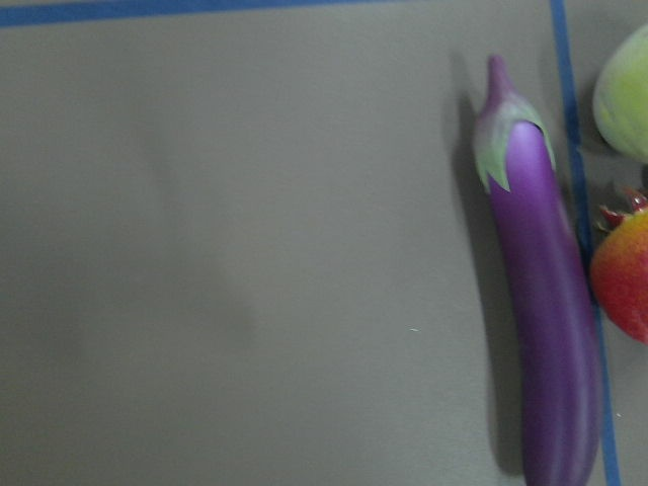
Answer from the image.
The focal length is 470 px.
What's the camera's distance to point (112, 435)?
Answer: 25.6 cm
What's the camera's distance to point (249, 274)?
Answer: 26.7 cm
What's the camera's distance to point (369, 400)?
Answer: 28.2 cm
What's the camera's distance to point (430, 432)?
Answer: 28.9 cm
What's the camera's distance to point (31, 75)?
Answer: 24.3 cm
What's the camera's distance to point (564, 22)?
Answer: 30.5 cm
